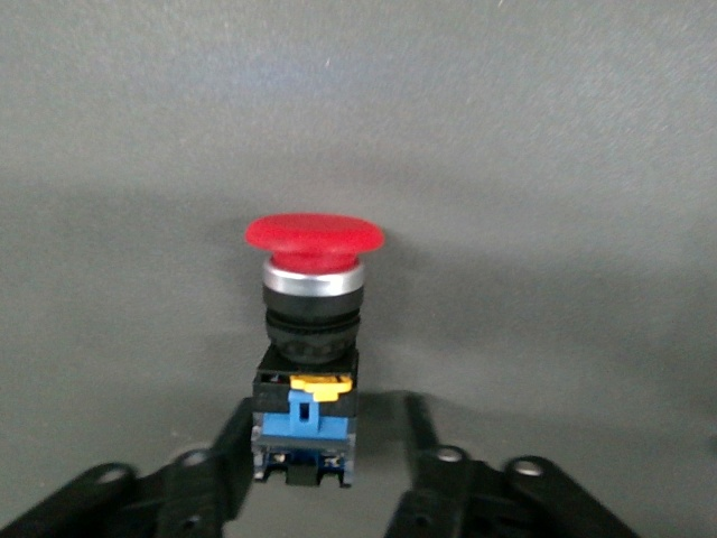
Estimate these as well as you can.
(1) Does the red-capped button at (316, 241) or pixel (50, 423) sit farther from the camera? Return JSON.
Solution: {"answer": "pixel (50, 423)"}
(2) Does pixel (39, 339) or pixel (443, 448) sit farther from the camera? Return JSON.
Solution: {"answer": "pixel (39, 339)"}
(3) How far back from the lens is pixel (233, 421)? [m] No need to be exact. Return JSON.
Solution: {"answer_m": 0.14}
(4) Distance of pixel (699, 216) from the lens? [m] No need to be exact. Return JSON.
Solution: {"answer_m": 0.14}
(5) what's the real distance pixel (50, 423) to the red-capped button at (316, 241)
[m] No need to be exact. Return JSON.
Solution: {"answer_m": 0.14}
